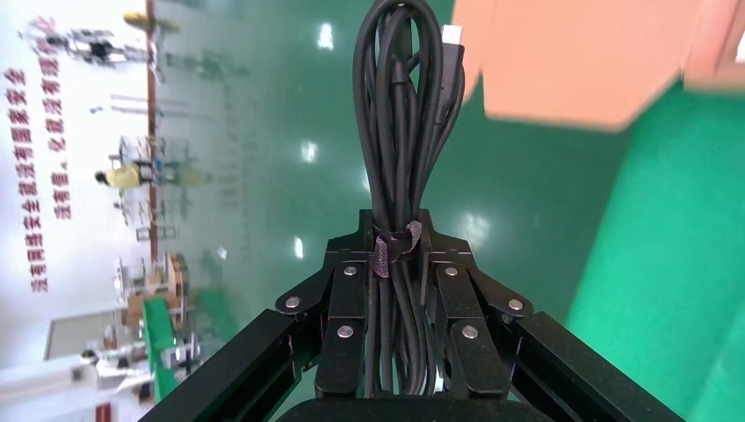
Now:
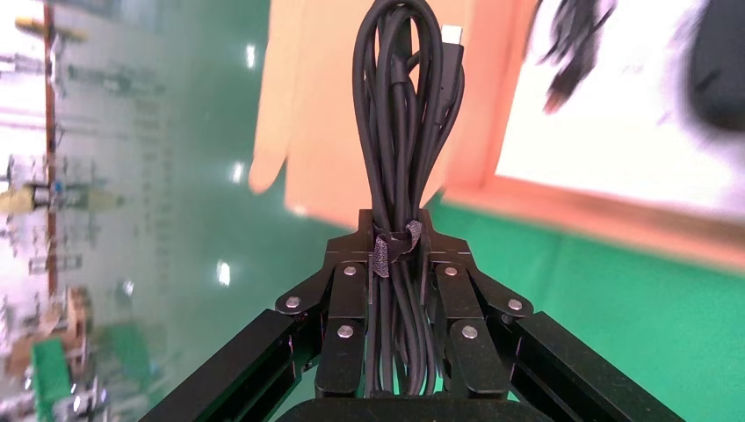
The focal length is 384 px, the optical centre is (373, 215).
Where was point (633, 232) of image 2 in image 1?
out of view
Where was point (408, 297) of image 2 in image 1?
moved
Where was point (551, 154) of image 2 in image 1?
out of view
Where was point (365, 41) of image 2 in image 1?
moved
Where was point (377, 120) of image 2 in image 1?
moved
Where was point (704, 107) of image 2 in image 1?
out of view
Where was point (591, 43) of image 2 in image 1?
out of view
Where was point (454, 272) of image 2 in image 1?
on the gripper
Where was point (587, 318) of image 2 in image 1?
out of view
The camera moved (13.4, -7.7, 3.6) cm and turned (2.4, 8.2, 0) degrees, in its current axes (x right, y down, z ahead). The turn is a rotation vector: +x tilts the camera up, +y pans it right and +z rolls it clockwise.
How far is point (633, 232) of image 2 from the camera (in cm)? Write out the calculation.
Same point in image 1: out of view, so can't triangulate
Depth by eye ≈ 22.8 cm
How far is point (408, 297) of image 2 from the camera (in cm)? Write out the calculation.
Same point in image 1: it moved, so can't triangulate
Depth by eye ≈ 14.9 cm
